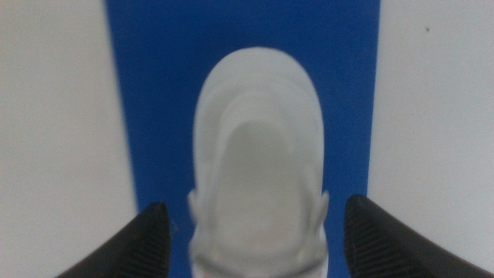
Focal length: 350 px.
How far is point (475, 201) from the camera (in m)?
0.17
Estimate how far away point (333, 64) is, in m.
0.15
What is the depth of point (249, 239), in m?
0.17
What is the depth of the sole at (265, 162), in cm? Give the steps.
Actual span ≈ 6.2 cm
Opposite edges: (194, 162), (323, 162)
Apparent span = 323 - 194 = 129 px
Distance = focal length × actual span / apparent span = 350 × 6.2 / 129 = 16.8 cm
